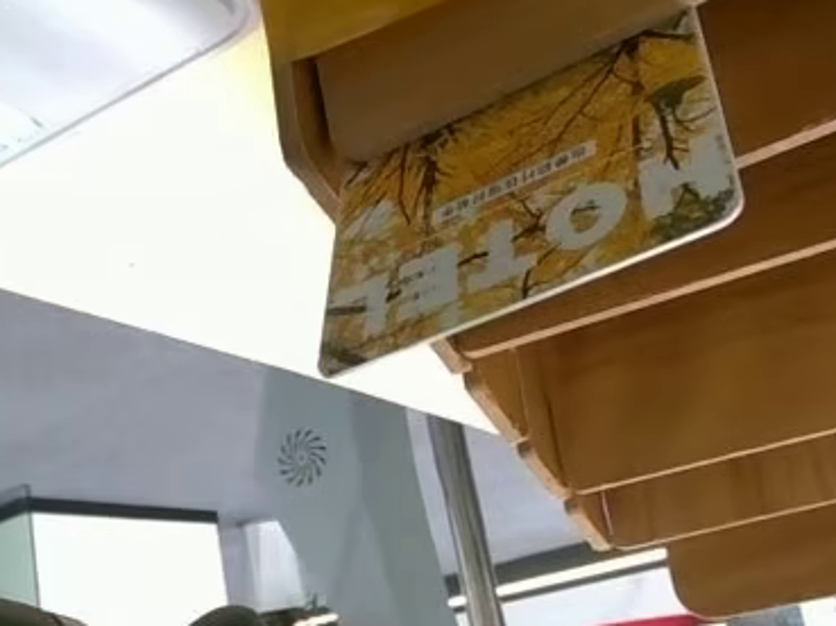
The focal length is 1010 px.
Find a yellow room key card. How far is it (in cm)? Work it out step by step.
Position in the image: (576, 178)
Opposite edges: (335, 264), (721, 114)
Size in the image = sqrt((721 - 335)^2 + (264 - 114)^2) = 414 px
Physical size: about 5.5 cm
Depth = focal length * physical size / size in the image = 1010 * 5.5 / 414 = 13.4 cm
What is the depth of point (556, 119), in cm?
13.7
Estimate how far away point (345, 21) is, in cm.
15.6
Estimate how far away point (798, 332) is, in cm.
20.6
